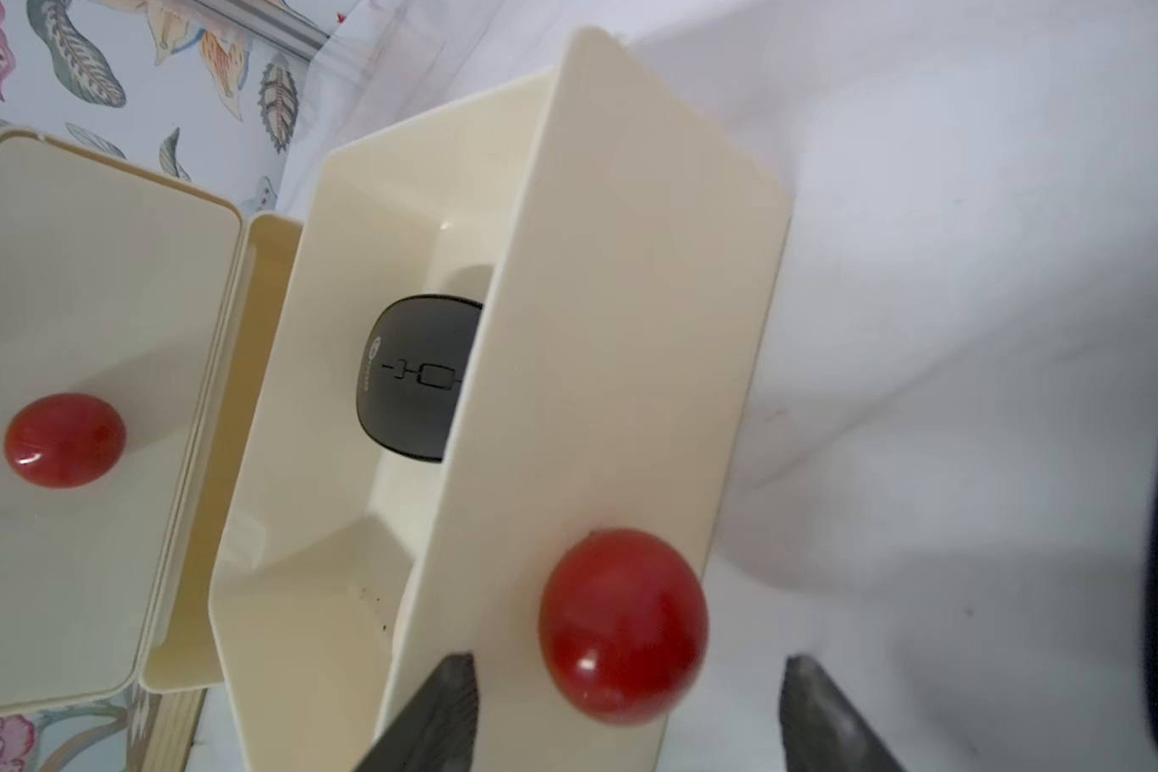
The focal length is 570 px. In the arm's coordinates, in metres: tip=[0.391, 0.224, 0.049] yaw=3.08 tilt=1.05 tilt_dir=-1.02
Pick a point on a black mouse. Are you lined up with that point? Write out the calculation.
Black mouse: pixel (415, 356)
Where the gripper would land if lowered vertically: (628, 693)
Gap right in the picture ≈ -0.106 m
Gap up in the picture ≈ 0.083 m
Picture right, in the arm's axes = (cos(yaw), sin(yaw)) = (cos(3.08), sin(3.08)) = (-0.998, 0.062)
Picture up, in the arm's axes = (-sin(yaw), cos(yaw)) = (-0.062, -0.998)
Move = gap right * picture right + gap up * picture up = -0.106 * (-0.998, 0.062) + 0.083 * (-0.062, -0.998) = (0.101, -0.089) m
Target = tip + move = (0.391, 0.224) + (0.101, -0.089) = (0.492, 0.135) m
Length of the move = sqrt(0.101^2 + (-0.089)^2) = 0.135 m
Lined up (within 0.02 m)? 0.135 >= 0.02, so no
